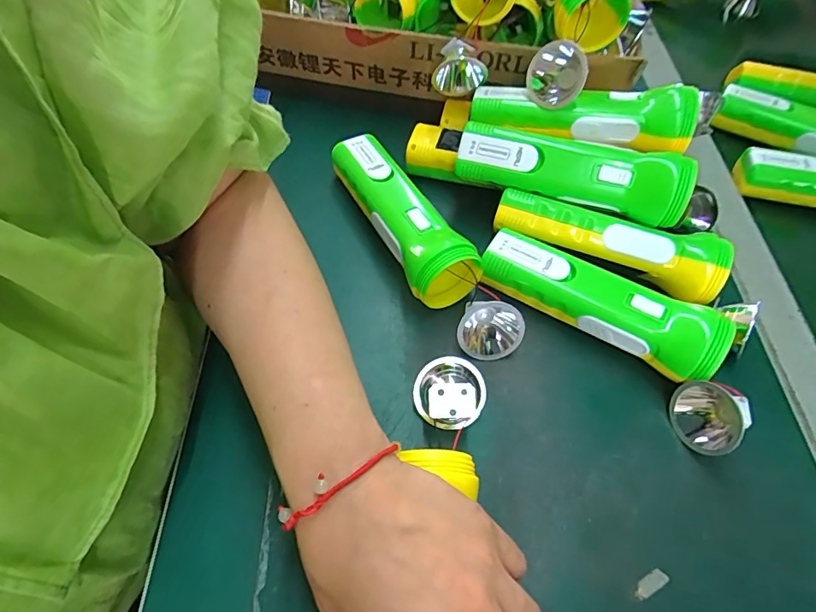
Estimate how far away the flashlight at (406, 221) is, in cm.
37.3
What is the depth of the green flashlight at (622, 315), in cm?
34.1
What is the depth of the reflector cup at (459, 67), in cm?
40.8
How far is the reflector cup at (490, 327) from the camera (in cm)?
33.6
